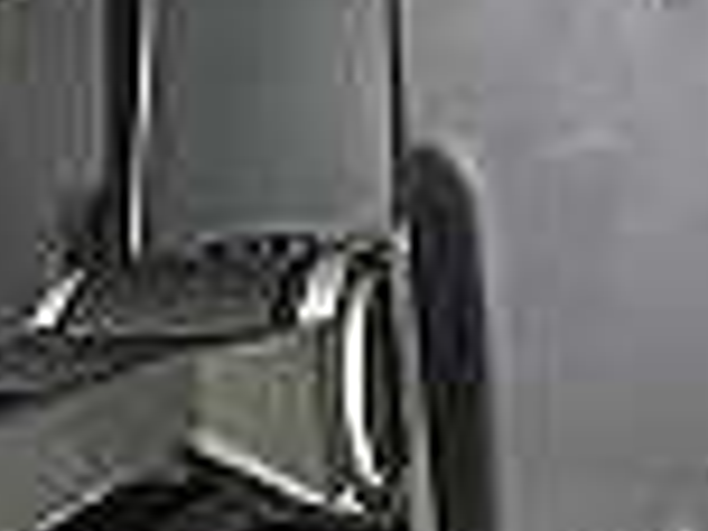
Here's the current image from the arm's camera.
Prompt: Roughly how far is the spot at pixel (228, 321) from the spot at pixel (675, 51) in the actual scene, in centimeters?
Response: 23.6 centimeters

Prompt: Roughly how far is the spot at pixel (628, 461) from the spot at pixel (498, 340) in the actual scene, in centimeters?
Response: 7.5 centimeters

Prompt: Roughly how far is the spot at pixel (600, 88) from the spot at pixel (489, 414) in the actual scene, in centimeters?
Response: 16.1 centimeters

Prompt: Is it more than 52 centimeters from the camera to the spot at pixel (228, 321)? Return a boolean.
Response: False

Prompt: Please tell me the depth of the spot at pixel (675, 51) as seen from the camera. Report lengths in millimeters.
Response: 403 millimeters

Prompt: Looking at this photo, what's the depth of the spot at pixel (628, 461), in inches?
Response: 15.7 inches

